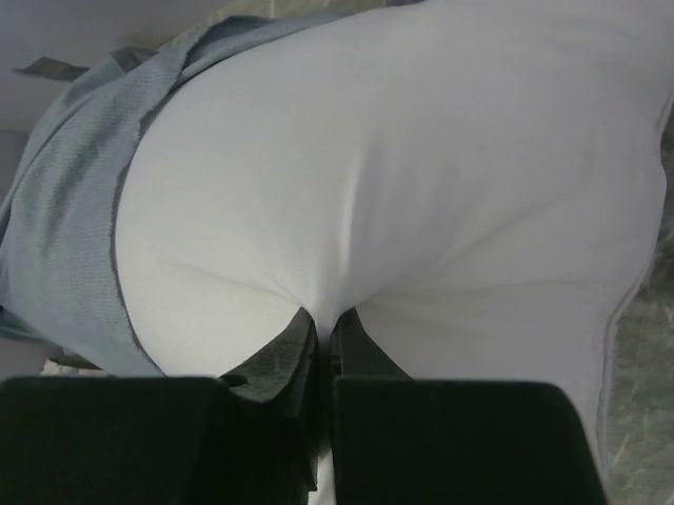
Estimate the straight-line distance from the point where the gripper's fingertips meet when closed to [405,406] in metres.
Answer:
0.117

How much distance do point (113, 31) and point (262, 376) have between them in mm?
632

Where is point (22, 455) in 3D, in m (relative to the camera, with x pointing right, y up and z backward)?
(-0.024, -0.015, -0.030)

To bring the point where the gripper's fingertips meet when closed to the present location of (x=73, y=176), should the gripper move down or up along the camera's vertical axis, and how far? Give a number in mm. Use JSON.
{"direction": "up", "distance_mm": 58}

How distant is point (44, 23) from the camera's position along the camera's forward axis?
0.508 m

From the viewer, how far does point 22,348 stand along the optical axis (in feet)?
2.445

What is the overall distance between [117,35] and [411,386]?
67.7 centimetres

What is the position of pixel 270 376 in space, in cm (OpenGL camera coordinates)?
(-1.4, -2.3, -7.6)

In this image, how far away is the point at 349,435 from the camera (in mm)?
31

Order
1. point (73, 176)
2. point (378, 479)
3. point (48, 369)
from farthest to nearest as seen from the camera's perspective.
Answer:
point (48, 369), point (73, 176), point (378, 479)

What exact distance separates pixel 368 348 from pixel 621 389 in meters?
0.340

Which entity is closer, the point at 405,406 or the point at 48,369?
the point at 405,406

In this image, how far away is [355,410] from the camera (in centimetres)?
3.2

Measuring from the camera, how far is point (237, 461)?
42 millimetres

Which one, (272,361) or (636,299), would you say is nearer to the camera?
(272,361)

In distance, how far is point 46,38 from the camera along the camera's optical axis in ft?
1.757

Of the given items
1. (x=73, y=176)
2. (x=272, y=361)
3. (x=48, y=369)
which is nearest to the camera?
(x=272, y=361)

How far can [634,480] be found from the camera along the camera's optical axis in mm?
337

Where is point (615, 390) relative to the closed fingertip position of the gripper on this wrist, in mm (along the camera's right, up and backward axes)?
(228, -97, -188)

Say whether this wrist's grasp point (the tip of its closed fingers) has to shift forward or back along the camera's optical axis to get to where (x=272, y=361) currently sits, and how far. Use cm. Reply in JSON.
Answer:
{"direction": "back", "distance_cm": 6.4}

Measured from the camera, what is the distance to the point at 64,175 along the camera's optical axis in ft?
0.721

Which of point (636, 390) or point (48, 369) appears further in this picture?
point (48, 369)

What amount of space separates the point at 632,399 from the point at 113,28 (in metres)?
0.709

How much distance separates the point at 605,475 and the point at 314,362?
383 mm

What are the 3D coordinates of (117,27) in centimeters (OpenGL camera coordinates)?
(-29.9, 29.2, -53.7)

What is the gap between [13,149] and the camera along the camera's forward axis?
2.555 feet
